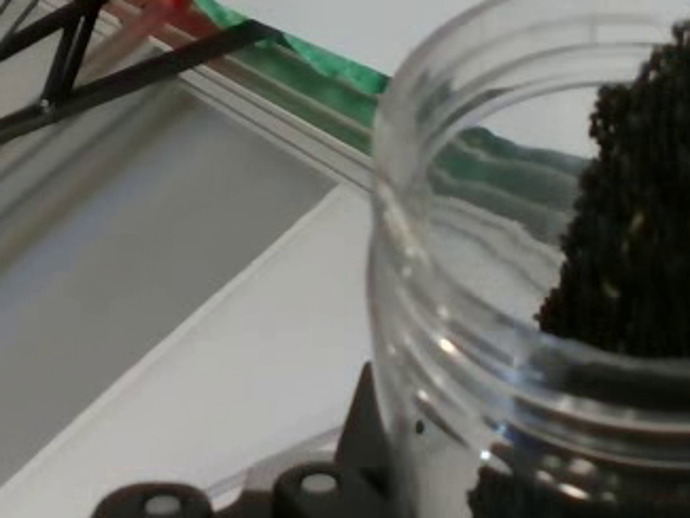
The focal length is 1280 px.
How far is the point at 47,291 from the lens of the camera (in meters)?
1.02

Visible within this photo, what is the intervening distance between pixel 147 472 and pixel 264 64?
33.6 cm

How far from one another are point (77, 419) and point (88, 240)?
195 millimetres

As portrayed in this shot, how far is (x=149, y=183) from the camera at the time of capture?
1064mm

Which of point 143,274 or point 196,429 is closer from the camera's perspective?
point 196,429

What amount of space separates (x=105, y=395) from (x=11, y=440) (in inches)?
2.89

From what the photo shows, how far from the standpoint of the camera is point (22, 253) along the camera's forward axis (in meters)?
1.06

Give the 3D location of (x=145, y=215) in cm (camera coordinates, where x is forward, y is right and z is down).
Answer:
(103.6, -16.1, -3.5)

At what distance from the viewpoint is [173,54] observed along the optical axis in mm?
808

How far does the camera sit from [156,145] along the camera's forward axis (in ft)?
3.62

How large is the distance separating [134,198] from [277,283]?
212mm

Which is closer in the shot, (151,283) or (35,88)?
(151,283)

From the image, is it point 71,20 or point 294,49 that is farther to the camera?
point 294,49

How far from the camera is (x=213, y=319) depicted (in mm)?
905

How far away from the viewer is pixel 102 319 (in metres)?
0.96

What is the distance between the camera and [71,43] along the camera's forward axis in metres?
0.85

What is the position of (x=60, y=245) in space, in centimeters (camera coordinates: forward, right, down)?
(105.7, -23.4, -1.2)
